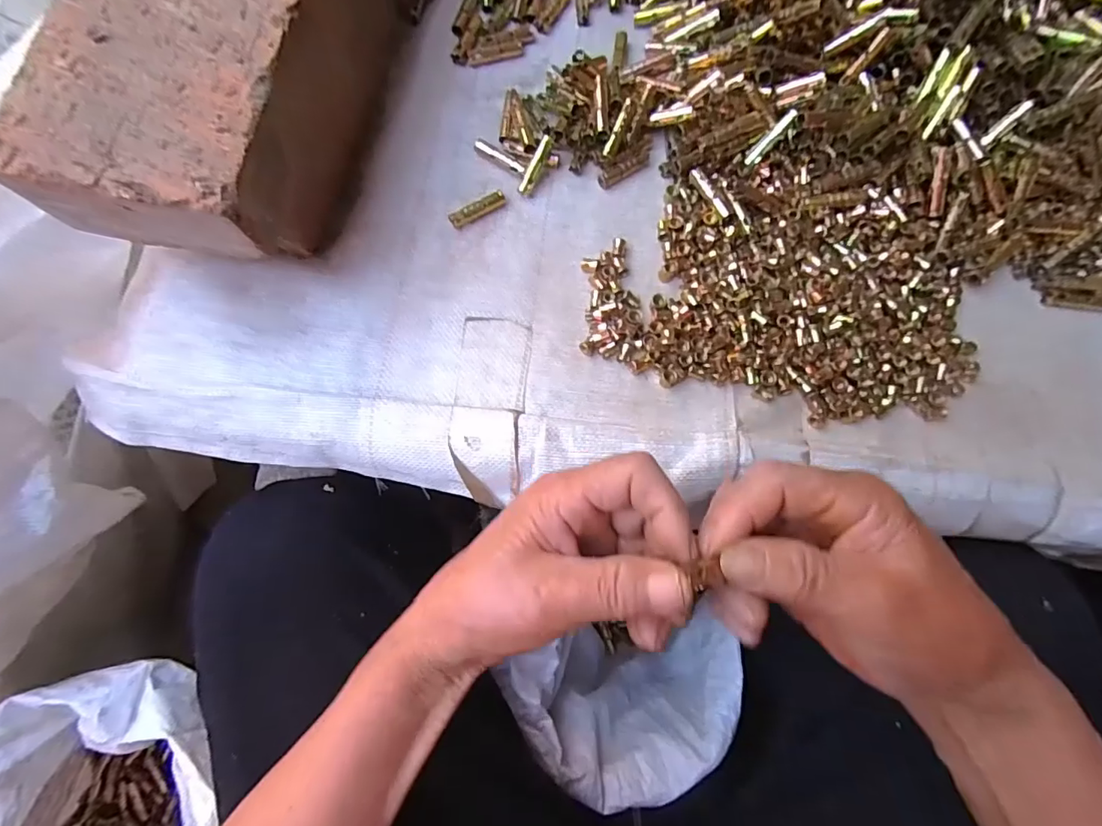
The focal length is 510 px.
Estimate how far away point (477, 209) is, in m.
0.34
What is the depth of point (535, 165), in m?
0.34
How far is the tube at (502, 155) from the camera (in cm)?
34.8
